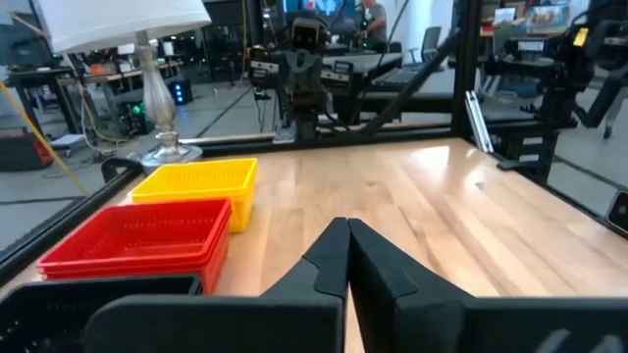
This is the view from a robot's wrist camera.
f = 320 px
Q: does pixel column 74, row 80 sit further than 190cm away from the lens
Write 1 for yes and 0 for no.
A: 1
Q: Depth estimate for pixel column 443, row 22, please.
A: ~388.9cm
Q: Is pixel column 493, row 202 less than 100cm from the camera? Write 1 for yes and 0 for no.
A: 1
Q: What distance is there between pixel column 74, row 80 and pixel column 460, row 221?
A: ~463.0cm
